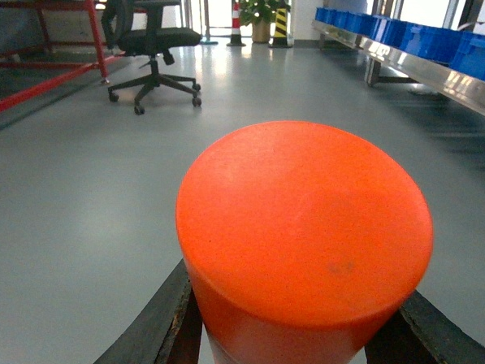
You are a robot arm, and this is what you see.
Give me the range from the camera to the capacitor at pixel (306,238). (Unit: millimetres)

59 mm from the camera.

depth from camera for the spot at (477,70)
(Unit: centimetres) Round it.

Around 127 cm.

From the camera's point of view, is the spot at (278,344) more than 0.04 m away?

Yes

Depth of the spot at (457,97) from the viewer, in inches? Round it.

51 in, roughly.

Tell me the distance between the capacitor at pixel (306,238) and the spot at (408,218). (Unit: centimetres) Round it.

Around 2 cm.

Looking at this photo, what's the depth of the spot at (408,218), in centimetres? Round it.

6 cm.

